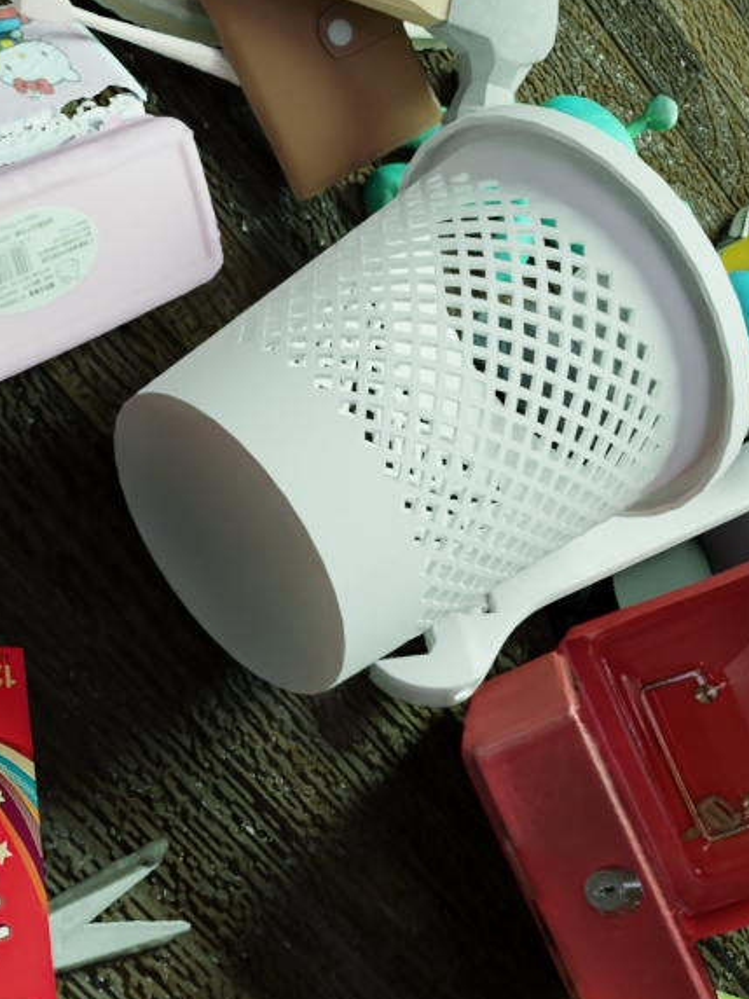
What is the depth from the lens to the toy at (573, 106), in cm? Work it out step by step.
Edges: (366, 178), (678, 104)
Real size across the view ≈ 16.4 cm
Size in pixels = √((678 − 366)² + (178 − 104)²) = 321 px
Focal length ≈ 1600 px
Depth = focal length × real size / size in pixels = 1600 × 16.4 / 321 = 81.7 cm
